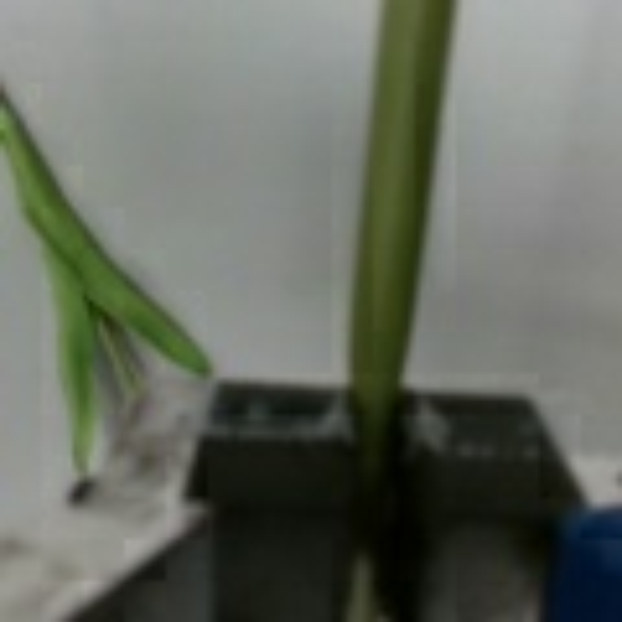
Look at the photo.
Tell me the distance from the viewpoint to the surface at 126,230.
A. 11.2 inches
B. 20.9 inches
A
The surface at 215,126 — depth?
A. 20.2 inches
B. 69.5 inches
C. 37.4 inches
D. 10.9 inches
D
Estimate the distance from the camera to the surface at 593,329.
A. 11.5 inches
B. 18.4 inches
A
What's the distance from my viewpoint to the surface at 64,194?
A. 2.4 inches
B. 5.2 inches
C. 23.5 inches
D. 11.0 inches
D
